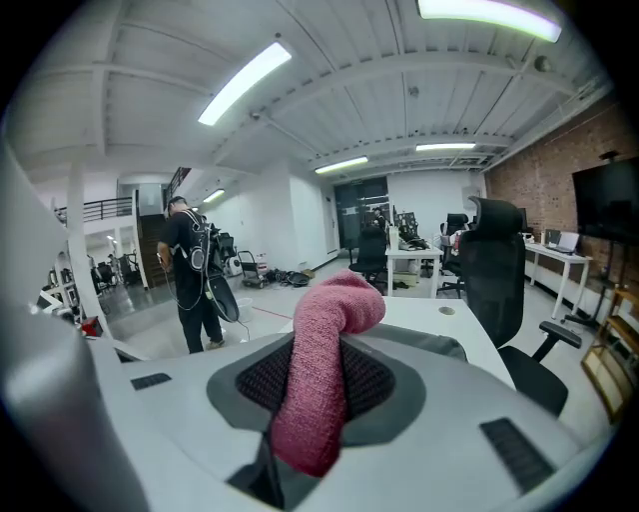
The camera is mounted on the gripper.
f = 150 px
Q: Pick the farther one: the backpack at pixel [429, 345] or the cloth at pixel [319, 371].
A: backpack
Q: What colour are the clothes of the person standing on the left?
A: The person's clothes are black.
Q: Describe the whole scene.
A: This is a wide-angle view of a bright, open office or workshop with a white beamed ceiling and strip lights. A gripper holds a reddish-pink cloth in the foreground, above a pale surface. Desks and chairs stand further back, and a person wearing gear on their back stands to the left.
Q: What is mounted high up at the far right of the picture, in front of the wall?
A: It is a flat screen, like a TV or monitor.
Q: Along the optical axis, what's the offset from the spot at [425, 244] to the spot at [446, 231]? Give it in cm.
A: 40
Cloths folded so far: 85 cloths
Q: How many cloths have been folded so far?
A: 85 cloths
